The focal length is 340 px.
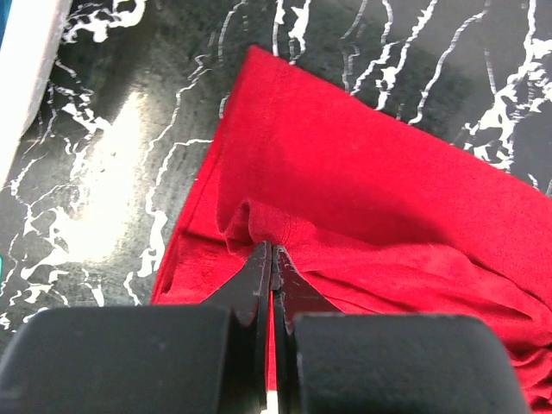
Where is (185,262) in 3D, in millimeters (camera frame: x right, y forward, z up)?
(-62, 227, -35)

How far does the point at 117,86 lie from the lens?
0.188 m

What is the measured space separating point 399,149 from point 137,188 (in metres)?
0.175

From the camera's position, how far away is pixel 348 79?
0.209 meters

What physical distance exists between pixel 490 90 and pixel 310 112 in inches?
5.06

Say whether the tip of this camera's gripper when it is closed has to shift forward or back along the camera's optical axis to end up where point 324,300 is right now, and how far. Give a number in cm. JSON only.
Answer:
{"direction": "back", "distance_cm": 6.1}

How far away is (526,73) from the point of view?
0.747ft

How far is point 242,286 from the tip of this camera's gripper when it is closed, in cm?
5.3

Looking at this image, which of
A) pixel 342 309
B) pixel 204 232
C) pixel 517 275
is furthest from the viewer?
pixel 517 275

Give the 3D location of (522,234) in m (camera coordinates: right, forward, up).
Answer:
(0.202, 0.274, -0.020)

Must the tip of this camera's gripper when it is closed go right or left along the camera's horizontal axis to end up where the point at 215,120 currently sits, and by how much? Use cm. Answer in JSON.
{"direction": "left", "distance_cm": 3.6}

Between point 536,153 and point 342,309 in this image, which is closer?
point 342,309

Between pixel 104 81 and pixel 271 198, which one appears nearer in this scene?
pixel 104 81

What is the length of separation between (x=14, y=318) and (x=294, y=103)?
19.3 centimetres

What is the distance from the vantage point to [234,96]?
20.0cm

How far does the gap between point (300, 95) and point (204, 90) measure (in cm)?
5.7

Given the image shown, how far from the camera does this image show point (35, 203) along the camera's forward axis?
204mm

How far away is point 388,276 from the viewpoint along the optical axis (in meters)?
0.253

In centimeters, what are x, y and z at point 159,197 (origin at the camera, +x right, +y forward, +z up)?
(-7.6, 21.7, 0.8)

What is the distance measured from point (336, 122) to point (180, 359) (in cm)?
19.5

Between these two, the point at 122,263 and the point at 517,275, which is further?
the point at 517,275

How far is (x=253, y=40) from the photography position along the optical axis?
19.1 centimetres

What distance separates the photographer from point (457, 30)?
20.8cm

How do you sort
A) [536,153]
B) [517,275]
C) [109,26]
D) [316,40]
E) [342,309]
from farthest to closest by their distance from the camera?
[517,275], [536,153], [316,40], [109,26], [342,309]

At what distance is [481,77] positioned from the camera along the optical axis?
0.732ft

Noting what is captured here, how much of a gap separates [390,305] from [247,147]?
0.166 meters

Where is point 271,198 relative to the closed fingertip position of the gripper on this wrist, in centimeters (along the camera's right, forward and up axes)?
(-0.2, 7.7, 2.7)
